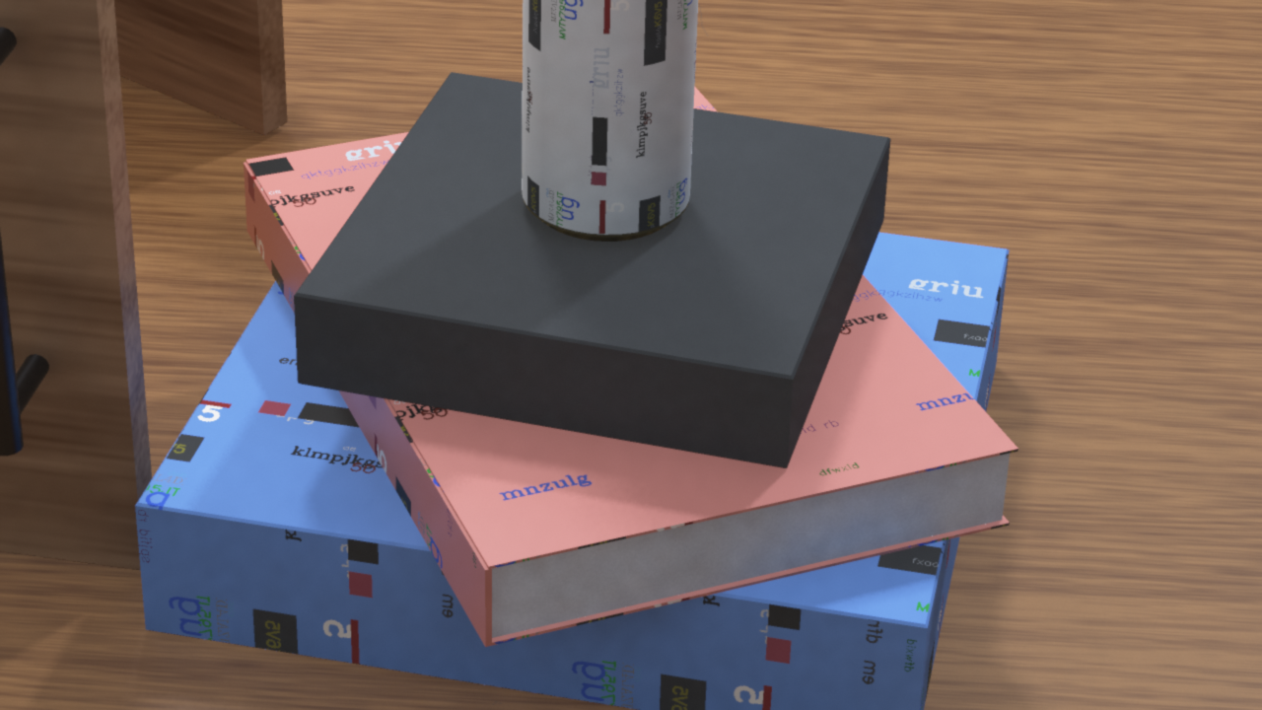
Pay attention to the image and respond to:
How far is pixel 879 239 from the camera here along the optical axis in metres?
1.024

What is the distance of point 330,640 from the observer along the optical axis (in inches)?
35.13

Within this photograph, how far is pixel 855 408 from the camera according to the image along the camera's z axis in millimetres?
882

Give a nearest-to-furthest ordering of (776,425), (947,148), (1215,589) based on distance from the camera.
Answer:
(776,425) < (1215,589) < (947,148)

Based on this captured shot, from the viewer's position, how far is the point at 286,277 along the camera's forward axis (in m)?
0.974

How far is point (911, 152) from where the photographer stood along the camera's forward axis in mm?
1180

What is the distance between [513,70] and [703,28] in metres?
0.093

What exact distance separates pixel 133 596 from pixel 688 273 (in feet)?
0.679

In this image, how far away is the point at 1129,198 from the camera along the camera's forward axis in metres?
1.153

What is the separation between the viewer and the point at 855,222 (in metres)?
0.912

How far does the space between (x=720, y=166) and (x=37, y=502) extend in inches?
9.60

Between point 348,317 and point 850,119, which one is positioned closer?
point 348,317

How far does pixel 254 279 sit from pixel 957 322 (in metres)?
0.273

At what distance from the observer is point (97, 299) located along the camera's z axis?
87.4 centimetres

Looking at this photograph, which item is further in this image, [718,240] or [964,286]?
[964,286]

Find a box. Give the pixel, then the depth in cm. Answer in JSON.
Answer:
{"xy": [596, 316], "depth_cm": 86.1}

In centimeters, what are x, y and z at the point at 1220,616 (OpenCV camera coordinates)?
(18.9, 8.4, 92.7)

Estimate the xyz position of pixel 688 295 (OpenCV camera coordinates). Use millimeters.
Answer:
(17, -18, 872)
